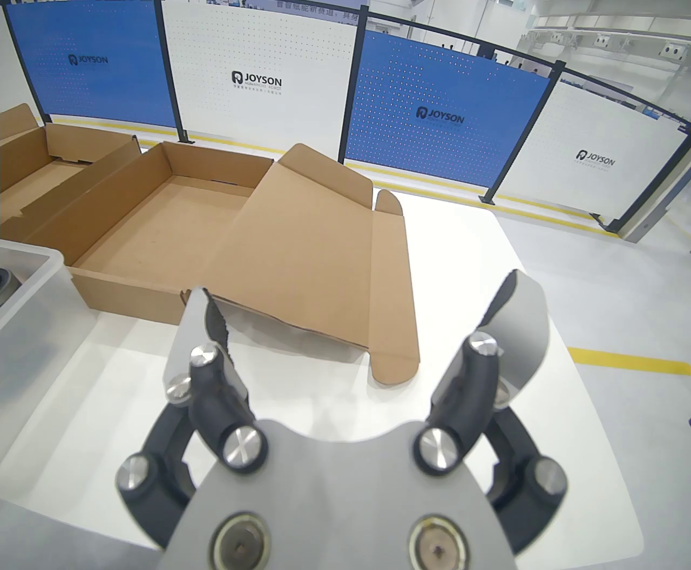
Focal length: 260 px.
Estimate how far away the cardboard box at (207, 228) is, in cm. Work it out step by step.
Actual span ≈ 48.0 cm
Edges: (80, 196), (410, 281)
Apparent span = sqrt((410 - 80)^2 + (281 - 196)^2) = 341 px
Depth = focal length * actual span / apparent span = 260 * 48.0 / 341 = 36.6 cm
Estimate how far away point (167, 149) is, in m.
0.46
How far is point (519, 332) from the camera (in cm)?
8.1
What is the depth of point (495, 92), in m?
1.86
